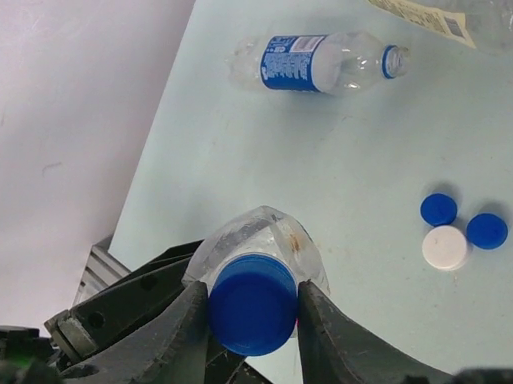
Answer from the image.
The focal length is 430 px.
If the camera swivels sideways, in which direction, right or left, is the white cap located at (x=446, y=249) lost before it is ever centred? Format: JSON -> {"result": "left"}
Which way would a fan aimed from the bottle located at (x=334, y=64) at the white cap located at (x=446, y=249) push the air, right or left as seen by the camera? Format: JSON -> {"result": "right"}
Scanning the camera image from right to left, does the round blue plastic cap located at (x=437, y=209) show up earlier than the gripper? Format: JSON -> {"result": "yes"}
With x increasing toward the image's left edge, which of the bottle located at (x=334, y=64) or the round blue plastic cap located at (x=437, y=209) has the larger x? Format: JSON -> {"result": "the bottle"}
